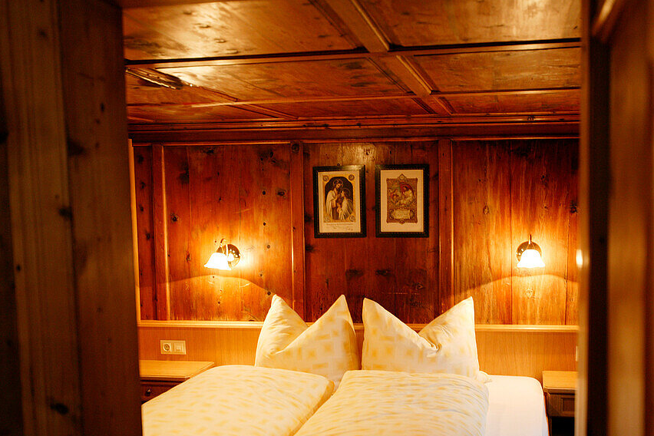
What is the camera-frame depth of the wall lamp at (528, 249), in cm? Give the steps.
Edges: (530, 234), (530, 268)
Actual span across the line of sight ≈ 23.4 cm
Span in pixels = 268 − 234 = 34 px
Focal length ≈ 590 px
Depth = focal length × actual span / span in pixels = 590 × 23.4 / 34 = 406.1 cm
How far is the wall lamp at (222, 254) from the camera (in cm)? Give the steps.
Edges: (223, 238), (205, 267)
Actual span across the line of sight ≈ 25.2 cm
Span in pixels = √((223 − 205)² + (267 − 238)²) = 34 px
Depth = focal length × actual span / span in pixels = 590 × 25.2 / 34 = 437.3 cm
